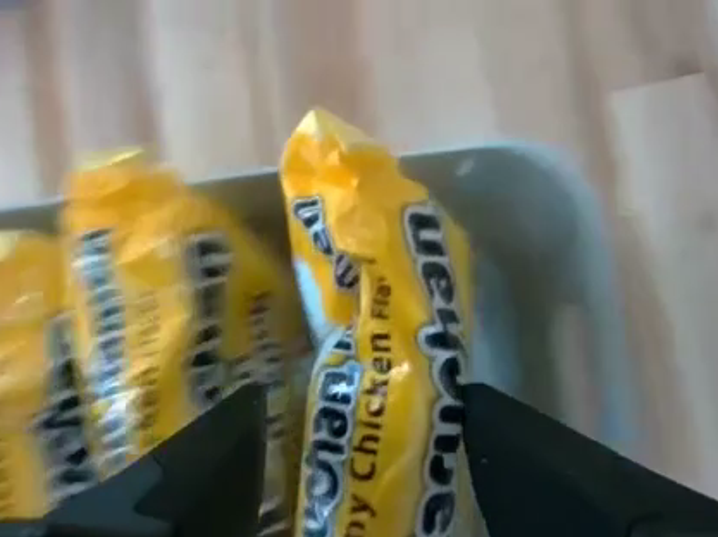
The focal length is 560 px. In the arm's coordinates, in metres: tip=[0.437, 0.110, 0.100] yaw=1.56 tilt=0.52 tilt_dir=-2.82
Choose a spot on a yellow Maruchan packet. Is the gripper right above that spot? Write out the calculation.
Yellow Maruchan packet: pixel (374, 327)
Spot straight below the gripper: (373, 411)
Gap right in the picture ≈ 0.002 m
Gap up in the picture ≈ 0.015 m
Picture right, in the arm's axes = (cos(yaw), sin(yaw)) = (cos(1.56), sin(1.56)) = (0.011, 1.000)
Picture up, in the arm's axes = (-sin(yaw), cos(yaw)) = (-1.000, 0.011)
Move = gap right × picture right + gap up × picture up = 0.002 × (0.011, 1.000) + 0.015 × (-1.000, 0.011) = (-0.015, 0.002) m
Goal = tip + move = (0.437, 0.110) + (-0.015, 0.002) = (0.422, 0.112) m
Distance to move = √((-0.015)² + 0.002²) = 0.015 m
Lined up (within 0.02 m)? 0.015 < 0.02, so yes
